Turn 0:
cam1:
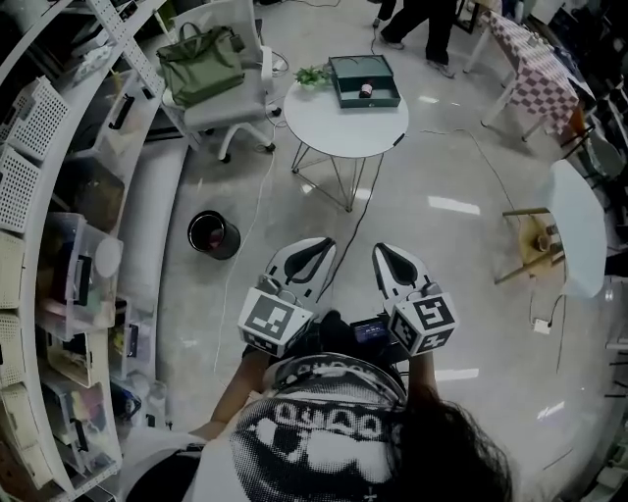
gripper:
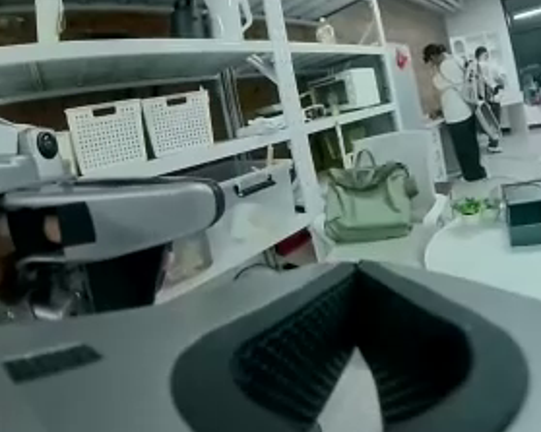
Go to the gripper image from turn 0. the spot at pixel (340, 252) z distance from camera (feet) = 4.4
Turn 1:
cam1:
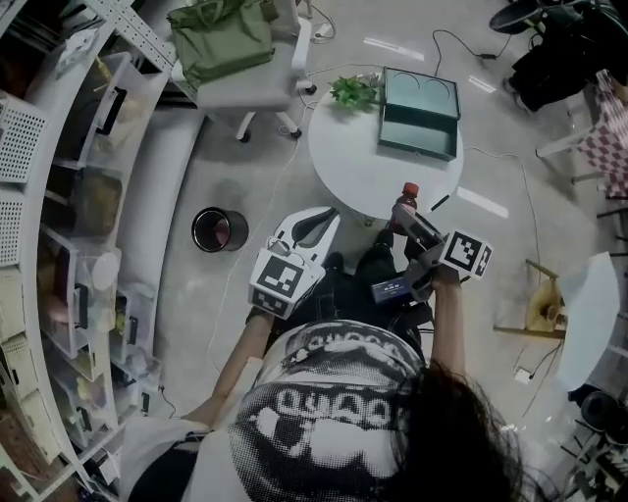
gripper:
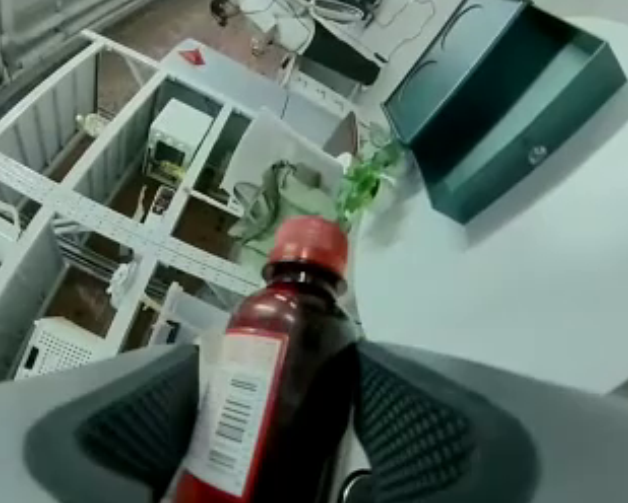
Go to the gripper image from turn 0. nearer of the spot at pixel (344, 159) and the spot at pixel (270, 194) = spot at pixel (270, 194)
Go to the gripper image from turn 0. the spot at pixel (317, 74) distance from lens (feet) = 6.8
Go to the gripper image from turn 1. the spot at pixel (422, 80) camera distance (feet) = 1.4
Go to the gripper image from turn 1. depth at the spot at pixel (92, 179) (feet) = 3.8
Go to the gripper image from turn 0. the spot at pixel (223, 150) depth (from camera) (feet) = 3.8
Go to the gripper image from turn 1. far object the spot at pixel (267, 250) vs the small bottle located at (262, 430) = spot at pixel (267, 250)
